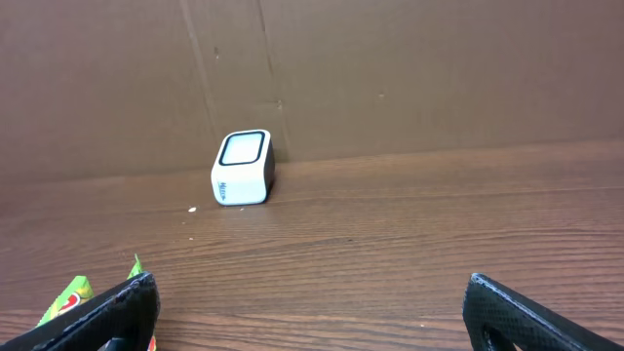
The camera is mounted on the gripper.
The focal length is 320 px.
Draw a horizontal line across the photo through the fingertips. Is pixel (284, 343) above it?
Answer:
No
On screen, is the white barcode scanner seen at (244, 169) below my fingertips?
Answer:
No
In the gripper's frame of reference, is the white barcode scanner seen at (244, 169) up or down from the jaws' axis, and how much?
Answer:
Down 5.1 in
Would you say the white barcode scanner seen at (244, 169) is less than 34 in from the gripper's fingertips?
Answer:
Yes
